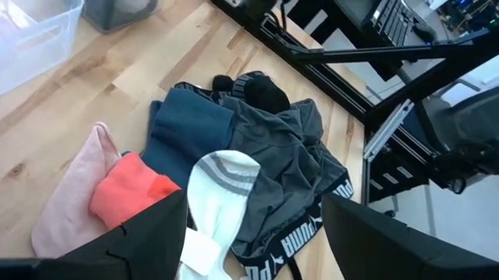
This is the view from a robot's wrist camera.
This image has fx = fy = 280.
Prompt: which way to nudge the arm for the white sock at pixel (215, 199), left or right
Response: Left

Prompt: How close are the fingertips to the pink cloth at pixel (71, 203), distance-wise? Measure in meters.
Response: About 0.224m

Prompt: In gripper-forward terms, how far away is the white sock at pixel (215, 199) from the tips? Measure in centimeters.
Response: About 19.9cm

